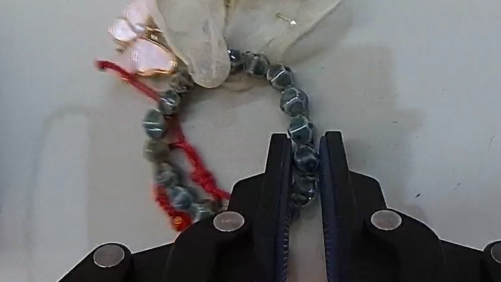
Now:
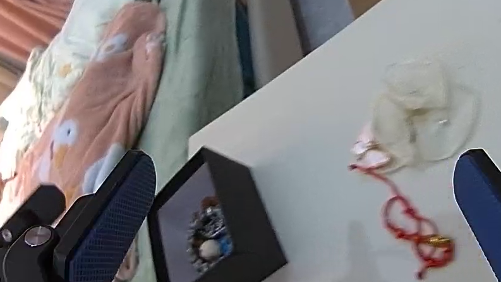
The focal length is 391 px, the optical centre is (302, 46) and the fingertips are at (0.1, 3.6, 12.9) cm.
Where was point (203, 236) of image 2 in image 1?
out of view
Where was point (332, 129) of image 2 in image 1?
out of view
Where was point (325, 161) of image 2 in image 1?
[67, 42]
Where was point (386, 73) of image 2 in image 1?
out of view
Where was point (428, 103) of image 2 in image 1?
out of view
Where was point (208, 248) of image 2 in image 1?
out of view
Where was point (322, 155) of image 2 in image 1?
[67, 30]
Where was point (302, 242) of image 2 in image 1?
[17, 179]
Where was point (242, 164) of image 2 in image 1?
out of view
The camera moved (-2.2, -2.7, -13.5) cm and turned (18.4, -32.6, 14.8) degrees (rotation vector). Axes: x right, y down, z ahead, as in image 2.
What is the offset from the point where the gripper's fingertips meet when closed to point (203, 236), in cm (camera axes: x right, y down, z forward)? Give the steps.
In image 1: out of view, so can't triangulate
Depth ~ 32.2 cm
Right of the camera ~ -9.1 cm
Down from the camera ~ 17.4 cm
From the fingertips = (right, down, depth) - fingertips = (-9.1, 17.4, 32.2) - (0.1, 3.6, 12.9) = (-9.2, 13.8, 19.3) cm
Between the fingers? no
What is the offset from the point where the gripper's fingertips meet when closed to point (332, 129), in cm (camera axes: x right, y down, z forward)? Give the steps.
In image 1: out of view, so can't triangulate
Depth ~ 32.6 cm
Right of the camera = (x - centre x) * depth / focal length = (332 - 302) * 32.6 / 391 = 2.5 cm
Down from the camera = (y - centre y) * depth / focal length = (129 - 46) * 32.6 / 391 = 6.9 cm
From the fingertips = (right, down, depth) - fingertips = (2.5, 6.9, 32.6) - (0.1, 3.6, 12.9) = (2.4, 3.3, 19.7) cm
Between the fingers? no
